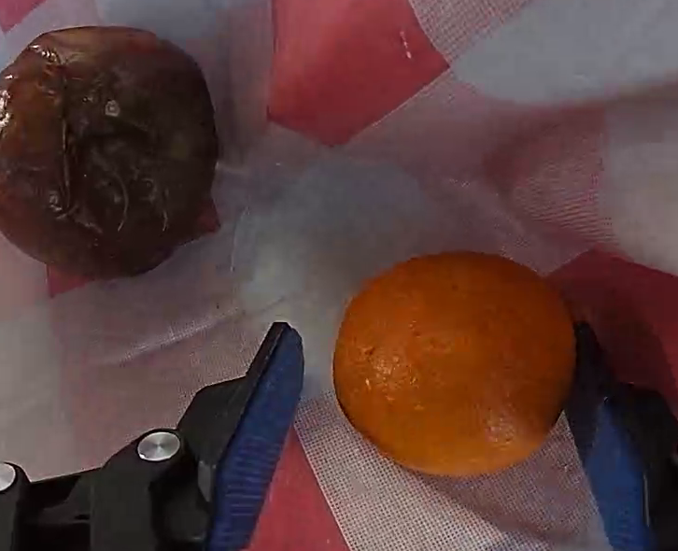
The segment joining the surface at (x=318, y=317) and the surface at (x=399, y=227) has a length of 2.9 centimeters.
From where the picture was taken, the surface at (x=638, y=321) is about 10.0 centimeters away.
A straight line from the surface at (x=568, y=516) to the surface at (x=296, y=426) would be 6.3 centimeters long.
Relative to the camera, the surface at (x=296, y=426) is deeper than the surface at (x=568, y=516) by 2.0 centimeters.
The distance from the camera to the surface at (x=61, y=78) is 10.8 centimeters.
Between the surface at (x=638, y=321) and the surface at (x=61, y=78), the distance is 12.8 centimeters.
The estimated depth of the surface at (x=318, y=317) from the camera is 14.1 centimeters.
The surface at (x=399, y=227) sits 13.6 centimeters from the camera.
